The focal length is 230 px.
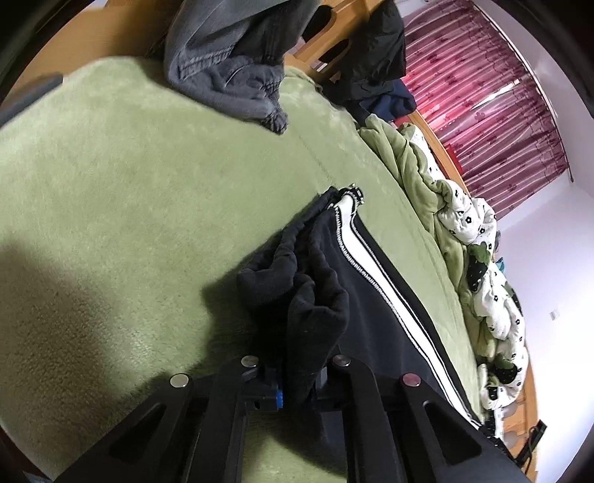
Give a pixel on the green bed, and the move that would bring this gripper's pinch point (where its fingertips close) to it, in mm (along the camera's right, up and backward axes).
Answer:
(130, 186), offset (-78, 69, 45)

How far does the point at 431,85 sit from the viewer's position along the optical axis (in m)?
1.45

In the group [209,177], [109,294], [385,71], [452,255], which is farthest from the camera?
[452,255]

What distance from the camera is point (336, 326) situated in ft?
0.28

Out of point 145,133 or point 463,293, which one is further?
point 463,293

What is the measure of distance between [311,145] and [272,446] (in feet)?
1.09

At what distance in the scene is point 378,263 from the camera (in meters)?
0.24

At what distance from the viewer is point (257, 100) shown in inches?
7.99

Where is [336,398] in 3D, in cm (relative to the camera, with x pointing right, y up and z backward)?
(1.4, -4.7, -6.5)

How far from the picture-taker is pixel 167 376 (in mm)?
70

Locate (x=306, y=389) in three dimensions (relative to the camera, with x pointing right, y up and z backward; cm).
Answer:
(0.5, -4.9, -7.6)

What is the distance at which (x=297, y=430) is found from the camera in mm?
92

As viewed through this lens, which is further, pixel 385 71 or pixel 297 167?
pixel 385 71

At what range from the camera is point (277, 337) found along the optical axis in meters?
0.10

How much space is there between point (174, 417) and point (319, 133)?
412mm

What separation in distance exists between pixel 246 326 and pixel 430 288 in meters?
0.45

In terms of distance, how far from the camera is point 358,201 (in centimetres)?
22.2

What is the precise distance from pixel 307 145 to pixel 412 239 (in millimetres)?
335

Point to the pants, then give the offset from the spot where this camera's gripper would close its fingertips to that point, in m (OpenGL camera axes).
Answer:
(371, 297), offset (0.073, -0.002, -0.071)
